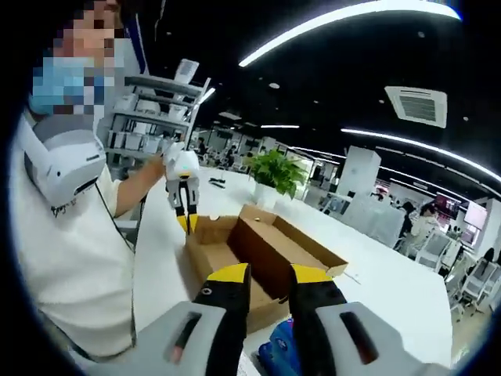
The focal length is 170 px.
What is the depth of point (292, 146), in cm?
558.5
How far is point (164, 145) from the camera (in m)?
2.069
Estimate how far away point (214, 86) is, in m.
3.612
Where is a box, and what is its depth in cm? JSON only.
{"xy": [256, 238], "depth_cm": 39.7}
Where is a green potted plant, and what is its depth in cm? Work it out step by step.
Position in the image: (277, 174)
Edge pixels: (256, 183), (299, 168)
Span in the image = √((299 - 256)² + (183 - 168)²) = 46 px
True span ≈ 26.3 cm
Distance from the camera = focal length × true span / span in the image = 170 × 26.3 / 46 = 97.2 cm
